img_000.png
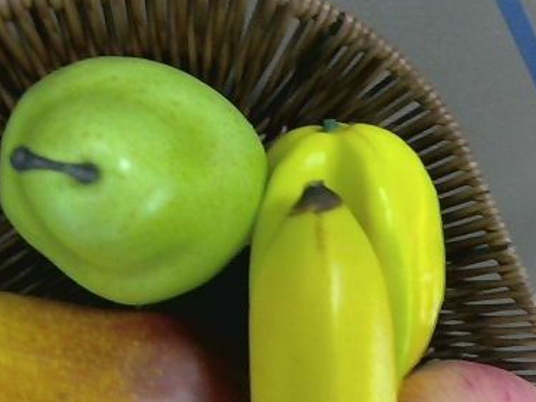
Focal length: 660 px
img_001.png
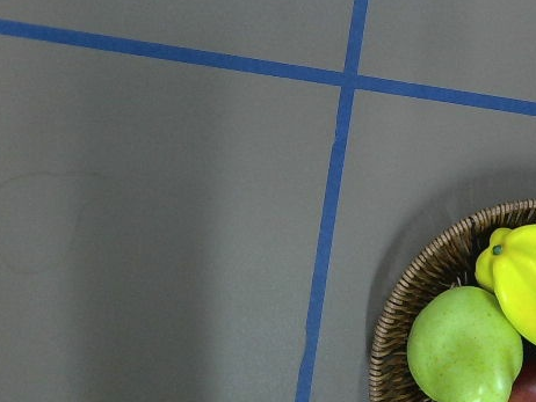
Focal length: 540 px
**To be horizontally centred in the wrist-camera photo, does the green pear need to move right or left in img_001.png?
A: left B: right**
A

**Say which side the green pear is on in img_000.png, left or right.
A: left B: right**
A

